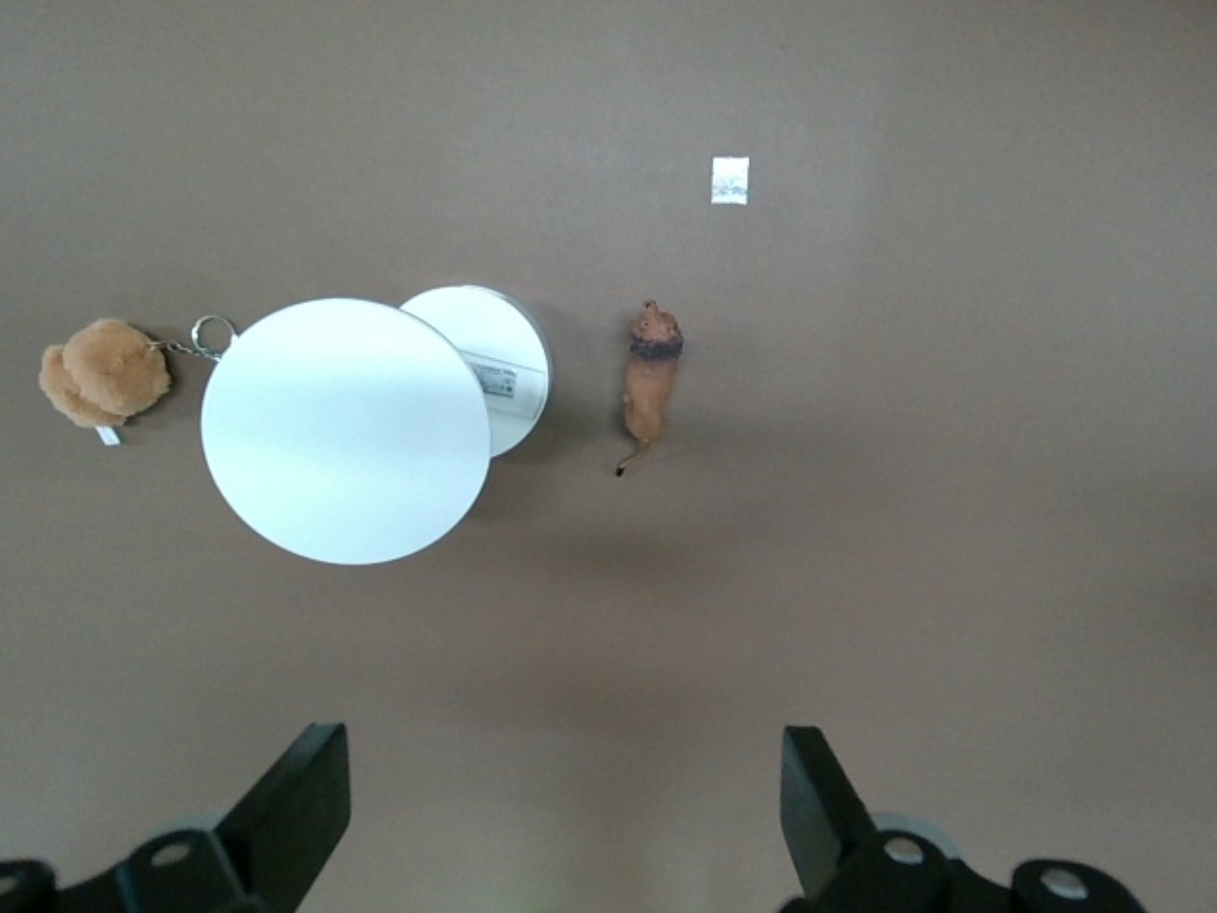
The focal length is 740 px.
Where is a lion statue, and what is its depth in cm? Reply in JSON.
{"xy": [651, 387], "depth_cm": 47.0}
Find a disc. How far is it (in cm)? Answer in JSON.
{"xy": [347, 430], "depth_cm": 30.8}
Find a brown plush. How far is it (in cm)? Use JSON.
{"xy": [105, 369], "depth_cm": 47.3}
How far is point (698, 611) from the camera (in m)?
0.571
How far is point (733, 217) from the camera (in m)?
0.497
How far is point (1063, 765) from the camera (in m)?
0.611
